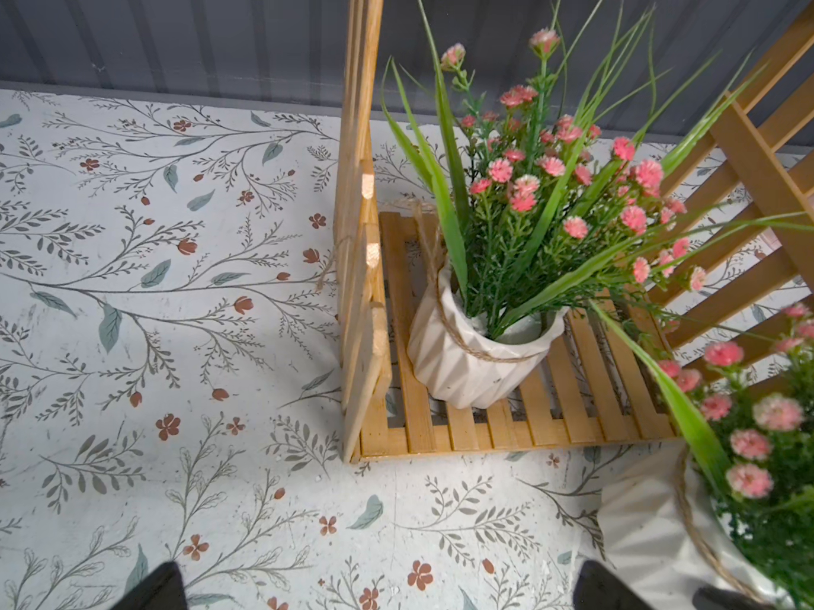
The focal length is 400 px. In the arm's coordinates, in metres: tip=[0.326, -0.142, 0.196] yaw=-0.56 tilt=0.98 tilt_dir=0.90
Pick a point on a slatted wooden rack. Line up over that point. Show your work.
Slatted wooden rack: at (589, 361)
Spot straight below the gripper: (333, 585)
Gap right in the picture ≈ 0.202 m
Gap up in the picture ≈ 0.152 m
Picture right, in the arm's axes = (cos(yaw), sin(yaw)) = (cos(-0.56), sin(-0.56)) = (0.847, -0.531)
Picture up, in the arm's axes = (-sin(yaw), cos(yaw)) = (0.531, 0.847)
Move = gap right × picture right + gap up × picture up = 0.202 × (0.847, -0.531) + 0.152 × (0.531, 0.847) = (0.252, 0.021) m
Goal = tip + move = (0.326, -0.142) + (0.252, 0.021) = (0.578, -0.121) m
Length of the move = √(0.252² + 0.021²) = 0.253 m
Lined up to begin with (within 0.02 m)? 0.253 ≥ 0.02, so no
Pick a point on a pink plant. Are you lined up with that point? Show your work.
Pink plant: at (747, 477)
Spot straight below the gripper: (333, 585)
Gap right in the picture ≈ 0.158 m
Gap up in the picture ≈ 0.034 m
Picture right, in the arm's axes = (cos(yaw), sin(yaw)) = (cos(-0.56), sin(-0.56)) = (0.847, -0.531)
Picture up, in the arm's axes = (-sin(yaw), cos(yaw)) = (0.531, 0.847)
Move = gap right × picture right + gap up × picture up = 0.158 × (0.847, -0.531) + 0.034 × (0.531, 0.847) = (0.152, -0.055) m
Goal = tip + move = (0.326, -0.142) + (0.152, -0.055) = (0.478, -0.197) m
Length of the move = √(0.152² + (-0.055)²) = 0.162 m
Lined up (within 0.02 m)? 0.162 ≥ 0.02, so no
